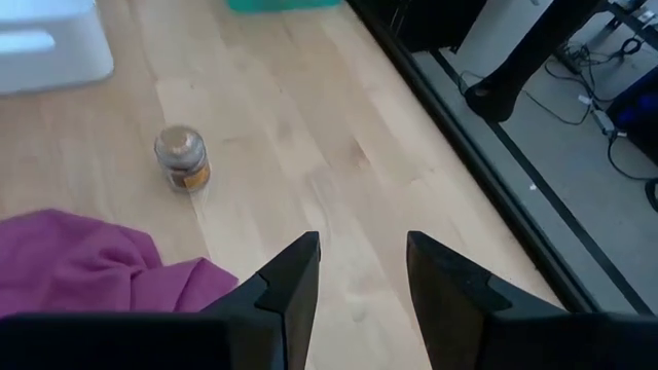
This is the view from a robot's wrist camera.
- How long would the silver-lidded jar at [181, 154] be if I held it up to a ruler? Report lengths in centimetres. Roughly is fine. Answer in a sentence.
- It's about 6 cm long.
- Where along the depth axis is the silver-lidded jar at [181, 154], counting from the camera? Report lengths in centimetres. Roughly is fine. Tell me briefly.
- 27 cm, roughly.
- How wide is the silver-lidded jar at [181, 154], for grasping purposes? Report lengths in centimetres. Roughly is fine. Tell me briefly.
- Somewhere near 4 cm.
